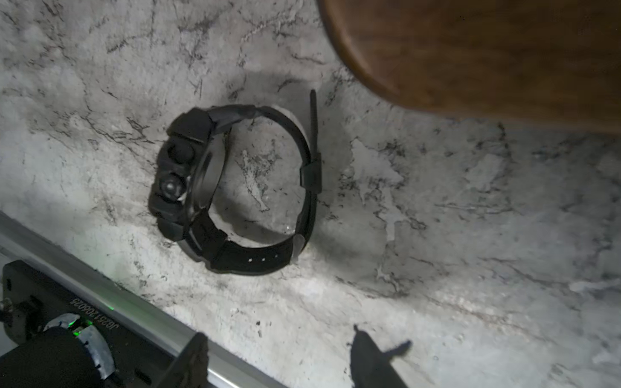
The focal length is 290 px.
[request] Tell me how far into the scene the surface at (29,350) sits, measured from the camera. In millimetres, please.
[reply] 167 millimeters
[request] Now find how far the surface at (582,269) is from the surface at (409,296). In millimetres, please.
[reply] 62 millimeters
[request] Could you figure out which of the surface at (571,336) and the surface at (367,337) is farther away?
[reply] the surface at (571,336)
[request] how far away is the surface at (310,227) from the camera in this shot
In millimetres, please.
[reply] 129 millimeters
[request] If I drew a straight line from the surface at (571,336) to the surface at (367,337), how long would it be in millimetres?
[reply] 91 millimeters
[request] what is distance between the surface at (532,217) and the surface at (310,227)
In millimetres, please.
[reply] 87 millimeters
